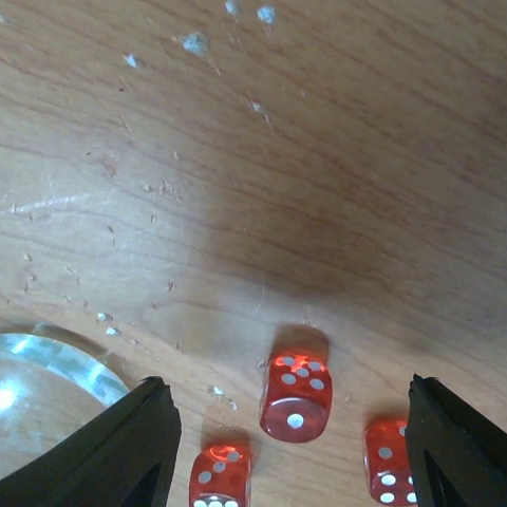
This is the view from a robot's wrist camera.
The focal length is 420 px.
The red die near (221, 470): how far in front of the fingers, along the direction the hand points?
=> 0.6 cm
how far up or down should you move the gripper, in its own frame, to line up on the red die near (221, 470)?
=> 3.3 cm down
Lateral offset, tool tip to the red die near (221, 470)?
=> 2.0 cm to the left
